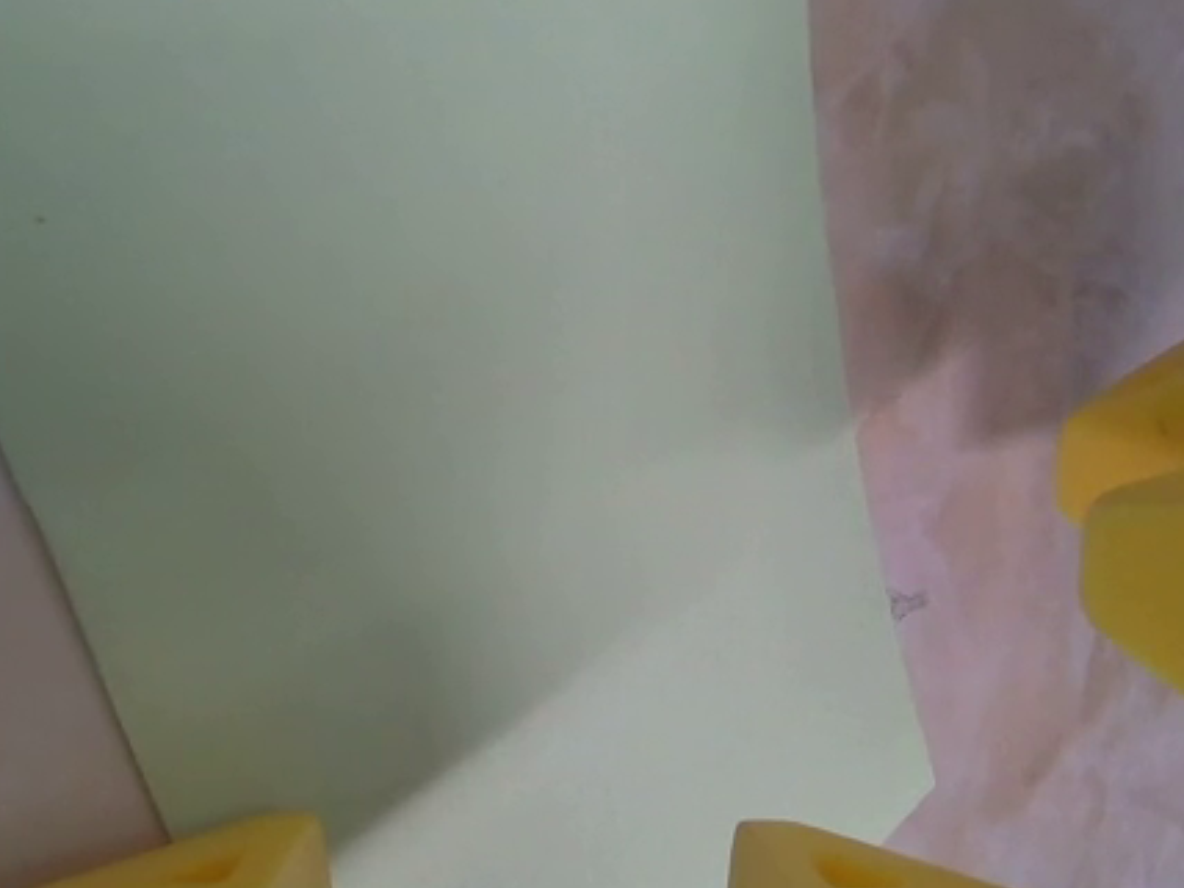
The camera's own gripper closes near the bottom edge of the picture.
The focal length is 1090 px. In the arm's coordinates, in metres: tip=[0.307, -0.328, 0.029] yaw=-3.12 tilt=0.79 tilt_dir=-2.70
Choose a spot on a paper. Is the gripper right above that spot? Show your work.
Paper: pixel (344, 150)
Going straight down, the gripper lands at: (432, 814)
Offset right in the image ≈ -0.008 m
Offset up in the image ≈ 0.060 m
Image right, in the arm's axes = (cos(yaw), sin(yaw)) = (cos(-3.12), sin(-3.12)) = (-1.000, -0.022)
Image up, in the arm's axes = (-sin(yaw), cos(yaw)) = (0.022, -1.000)
Move = offset right × image right + offset up × image up = -0.008 × (-1.000, -0.022) + 0.060 × (0.022, -1.000) = (0.009, -0.060) m
New position = tip + move = (0.307, -0.328) + (0.009, -0.060) = (0.316, -0.388) m
Distance to move = √(0.009² + (-0.060)²) = 0.061 m
Lined up (within 0.02 m)? 0.061 ≥ 0.02, so no
